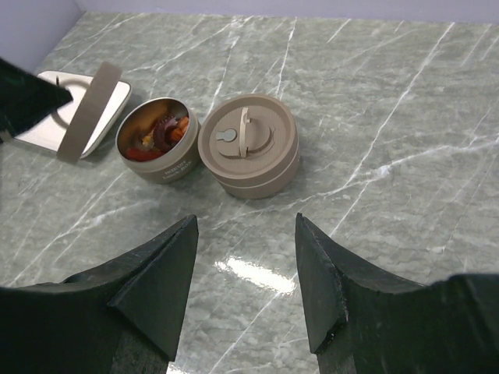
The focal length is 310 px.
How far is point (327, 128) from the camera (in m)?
0.409
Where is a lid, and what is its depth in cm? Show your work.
Pixel: (248, 136)
Edges: (204, 163), (293, 118)
Size in pixels = √((293 − 204)² + (163 − 118)²) = 100 px
Actual size ≈ 11.2 cm
Distance = focal length × actual size / size in pixels = 310 × 11.2 / 100 = 34.7 cm
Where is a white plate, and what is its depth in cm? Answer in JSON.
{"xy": [47, 134], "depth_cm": 51.5}
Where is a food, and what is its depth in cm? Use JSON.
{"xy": [168, 130], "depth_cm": 41.7}
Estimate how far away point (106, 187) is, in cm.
45.2
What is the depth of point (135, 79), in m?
0.557
